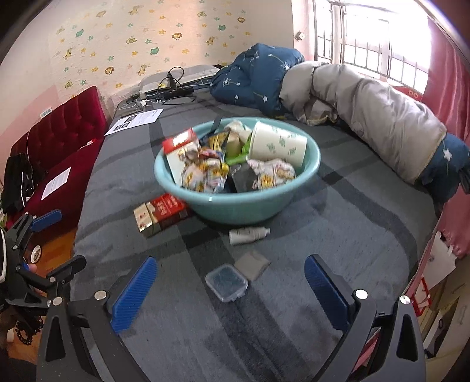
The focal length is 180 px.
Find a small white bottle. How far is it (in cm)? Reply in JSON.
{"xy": [248, 234], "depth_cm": 25.6}
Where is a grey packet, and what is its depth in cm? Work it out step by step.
Position in the image: (253, 264)
Endpoints: (242, 254), (261, 273)
Apparent span = sqrt((261 - 242)**2 + (273 - 254)**2) = 27 px
True span ~ 3.6 cm
Distance = focal length * true span / apparent span = 180 * 3.6 / 27 = 24.0 cm
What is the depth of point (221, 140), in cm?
29.8
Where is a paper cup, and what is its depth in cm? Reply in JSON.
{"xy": [279, 144], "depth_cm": 26.1}
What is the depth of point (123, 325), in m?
0.057
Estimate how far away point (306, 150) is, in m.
0.271
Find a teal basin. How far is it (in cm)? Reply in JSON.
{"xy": [235, 206], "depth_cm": 19.5}
